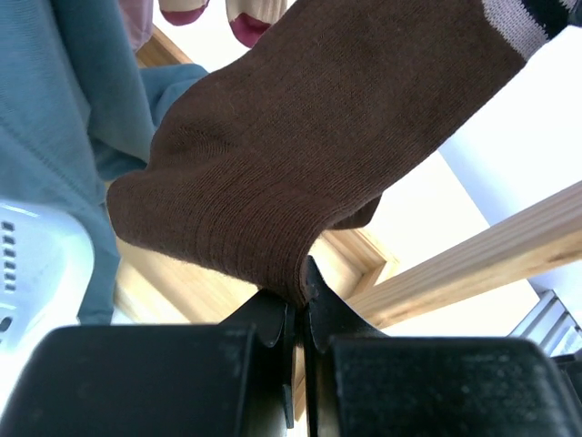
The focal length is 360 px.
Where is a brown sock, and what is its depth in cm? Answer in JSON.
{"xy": [285, 141], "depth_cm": 11.2}
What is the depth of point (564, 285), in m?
0.641
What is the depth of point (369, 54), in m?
0.111
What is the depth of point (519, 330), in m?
0.554
